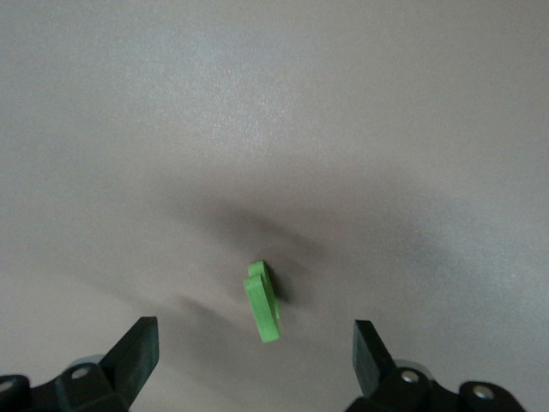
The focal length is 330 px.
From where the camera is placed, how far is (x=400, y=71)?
157mm

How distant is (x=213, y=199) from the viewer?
0.169 metres

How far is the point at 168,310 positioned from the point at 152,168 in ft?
0.250

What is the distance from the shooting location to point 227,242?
17.3cm

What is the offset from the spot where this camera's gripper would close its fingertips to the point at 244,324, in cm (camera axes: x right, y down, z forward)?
(-0.7, 0.0, 1.5)

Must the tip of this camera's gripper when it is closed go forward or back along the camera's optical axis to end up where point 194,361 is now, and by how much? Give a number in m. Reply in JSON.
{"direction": "forward", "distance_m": 0.020}

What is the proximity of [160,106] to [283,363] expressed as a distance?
5.90 inches

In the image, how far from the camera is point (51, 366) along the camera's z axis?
187mm

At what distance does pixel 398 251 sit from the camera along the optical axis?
6.73 inches

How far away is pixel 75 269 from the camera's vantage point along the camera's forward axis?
0.177 meters

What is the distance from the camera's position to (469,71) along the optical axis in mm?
156

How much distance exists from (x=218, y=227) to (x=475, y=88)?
0.468 ft

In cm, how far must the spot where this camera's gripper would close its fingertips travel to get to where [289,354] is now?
2.9

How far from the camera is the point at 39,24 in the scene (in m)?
0.159

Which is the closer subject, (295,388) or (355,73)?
(355,73)

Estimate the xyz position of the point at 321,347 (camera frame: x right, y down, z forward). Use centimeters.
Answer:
(2.4, 7.5, 18.0)

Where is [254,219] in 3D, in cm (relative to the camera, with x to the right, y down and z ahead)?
(-1.2, 0.5, 17.0)

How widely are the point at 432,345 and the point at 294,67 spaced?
0.162 metres

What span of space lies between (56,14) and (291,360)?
211 millimetres

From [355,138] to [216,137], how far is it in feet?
0.224

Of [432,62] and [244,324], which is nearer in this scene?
[432,62]

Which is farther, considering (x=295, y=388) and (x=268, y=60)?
(x=295, y=388)

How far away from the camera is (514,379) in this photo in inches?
7.09

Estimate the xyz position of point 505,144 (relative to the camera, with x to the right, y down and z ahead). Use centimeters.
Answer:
(11.2, -3.2, 16.1)

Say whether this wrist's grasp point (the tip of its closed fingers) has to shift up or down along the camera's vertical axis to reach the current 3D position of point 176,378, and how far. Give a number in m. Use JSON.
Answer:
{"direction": "down", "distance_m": 0.032}
